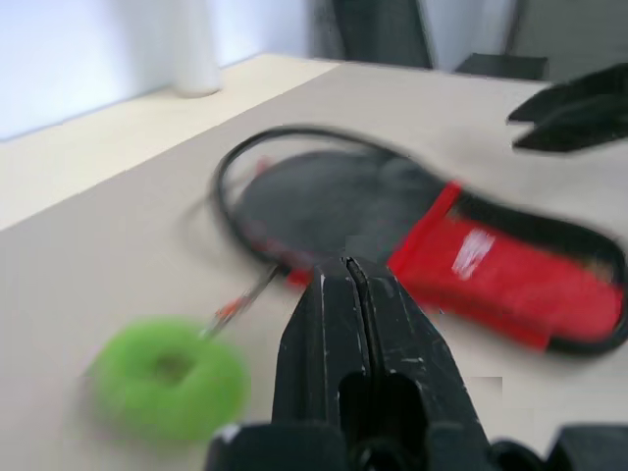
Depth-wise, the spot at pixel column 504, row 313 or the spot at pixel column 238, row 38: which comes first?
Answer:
spot at pixel column 504, row 313
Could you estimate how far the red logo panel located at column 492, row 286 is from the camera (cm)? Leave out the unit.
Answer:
21.5
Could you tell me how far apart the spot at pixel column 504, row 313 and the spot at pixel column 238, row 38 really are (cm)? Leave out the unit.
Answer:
70.7
